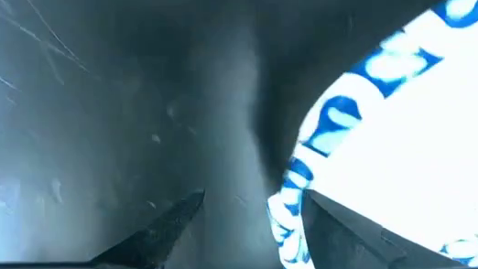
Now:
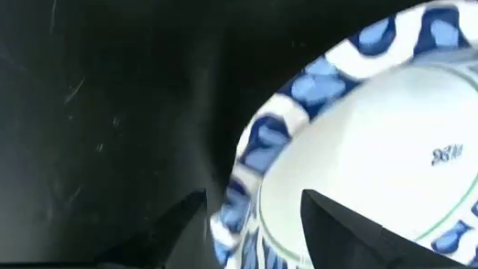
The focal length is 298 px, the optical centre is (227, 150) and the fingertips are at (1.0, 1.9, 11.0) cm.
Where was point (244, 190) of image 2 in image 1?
[306, 172]
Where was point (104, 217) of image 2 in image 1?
[159, 204]
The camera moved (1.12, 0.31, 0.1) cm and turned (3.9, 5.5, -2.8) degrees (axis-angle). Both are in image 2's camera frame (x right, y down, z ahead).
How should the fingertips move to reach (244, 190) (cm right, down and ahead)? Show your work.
Same point in image 1: (306, 172)
Lens distortion: small
With the camera's turn undone = (306, 172) rotated by (-3.9, -5.5, 2.8) degrees = (275, 195)
Shift in x = 275 - 244 = 31 px
Pixels from centre = 275 - 227 = 48 px
Depth = (focal length * move right - pixels from centre * move ahead) / shift = (298 * 1.12 - 48 * 0.1) / 31 = (333.76 - 4.8) / 31 = 328.96 / 31 = 10.6 cm
Right of the camera = (x - centre x) * depth / focal length = (244 - 227) * 10.6 / 298 = 0.6 cm
Down from the camera = (y - centre y) * depth / focal length = (190 - 150) * 10.6 / 298 = 1.4 cm
Offset = (right, down, depth) - fingertips = (0.6, 1.4, 10.6) - (1.0, 1.9, 11.0) = (-0.4, -0.5, -0.4) cm
Would the fingertips close on that exact spot? yes
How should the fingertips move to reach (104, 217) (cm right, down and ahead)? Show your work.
Same point in image 1: (159, 204)
Lens distortion: small
With the camera's turn undone = (159, 204) rotated by (-3.9, -5.5, 2.8) degrees = (124, 223)
Shift in x = 124 - 104 = 20 px
Pixels from centre = 124 - 227 = -103 px
Depth = (focal length * move right - pixels from centre * move ahead) / shift = (298 * 1.12 - (-103) * 0.1) / 20 = (333.76 - (-10.3)) / 20 = 344.06 / 20 = 17.2 cm
Right of the camera = (x - centre x) * depth / focal length = (104 - 227) * 17.2 / 298 = -7.1 cm
Down from the camera = (y - centre y) * depth / focal length = (217 - 150) * 17.2 / 298 = 3.9 cm
Offset = (right, down, depth) - fingertips = (-7.1, 3.9, 17.2) - (1.0, 1.9, 11.0) = (-8.1, 2.0, 6.2) cm
Would the fingertips close on that exact spot? no
